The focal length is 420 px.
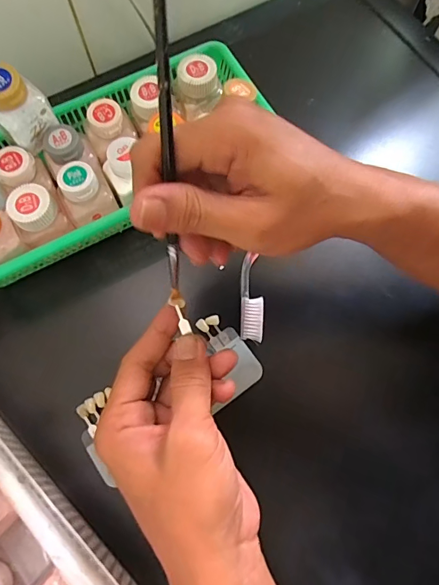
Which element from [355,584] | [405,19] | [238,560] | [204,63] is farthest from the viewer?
[405,19]

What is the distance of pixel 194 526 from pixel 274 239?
147mm

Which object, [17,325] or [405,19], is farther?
[405,19]

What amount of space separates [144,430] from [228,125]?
17.4cm

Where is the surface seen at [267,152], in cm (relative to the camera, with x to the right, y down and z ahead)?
(2.3, -6.8, 19.7)

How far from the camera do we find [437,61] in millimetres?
443

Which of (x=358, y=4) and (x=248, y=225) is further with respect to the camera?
(x=358, y=4)

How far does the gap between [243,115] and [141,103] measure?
0.18m

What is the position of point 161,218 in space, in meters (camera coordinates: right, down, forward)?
(-0.028, -0.036, 0.197)

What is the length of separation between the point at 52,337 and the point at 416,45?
0.49 meters

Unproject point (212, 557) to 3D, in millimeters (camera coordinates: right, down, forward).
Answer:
(-4, 132, 217)

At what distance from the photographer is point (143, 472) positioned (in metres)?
0.23

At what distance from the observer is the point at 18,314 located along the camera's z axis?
388 mm

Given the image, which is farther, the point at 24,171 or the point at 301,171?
the point at 24,171

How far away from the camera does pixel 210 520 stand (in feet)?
0.71

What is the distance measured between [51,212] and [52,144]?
0.194 feet

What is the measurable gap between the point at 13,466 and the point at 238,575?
0.16 meters

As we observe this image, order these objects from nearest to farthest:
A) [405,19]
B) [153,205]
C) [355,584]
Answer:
[153,205], [355,584], [405,19]

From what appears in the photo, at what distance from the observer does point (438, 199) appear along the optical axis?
246 millimetres

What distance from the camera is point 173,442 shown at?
220 millimetres

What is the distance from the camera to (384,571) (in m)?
0.32

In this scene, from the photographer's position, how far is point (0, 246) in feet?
1.08

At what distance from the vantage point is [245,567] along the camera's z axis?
23.1cm
